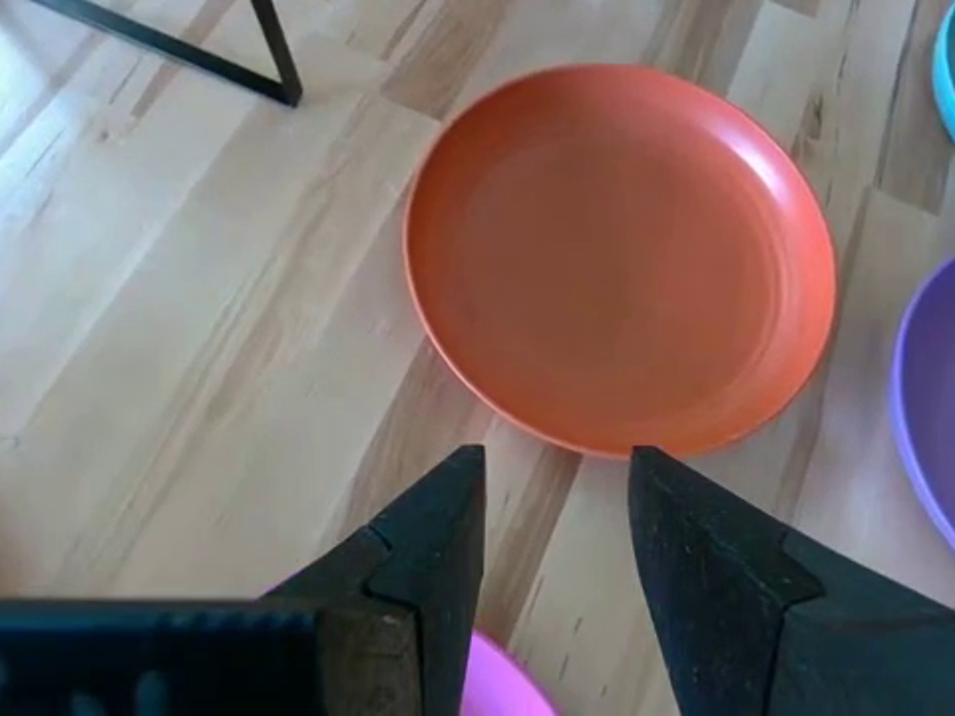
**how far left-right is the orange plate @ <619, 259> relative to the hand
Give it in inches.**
Estimate: 1.7 inches right.

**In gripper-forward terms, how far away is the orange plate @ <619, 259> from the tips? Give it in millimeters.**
I'd say 218 millimeters.

